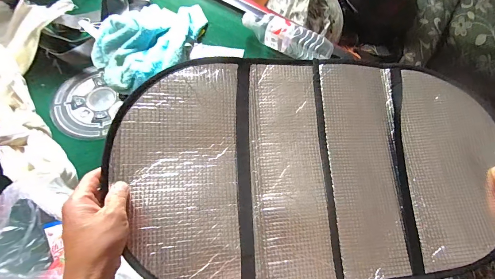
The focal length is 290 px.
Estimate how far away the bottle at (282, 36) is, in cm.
67.5
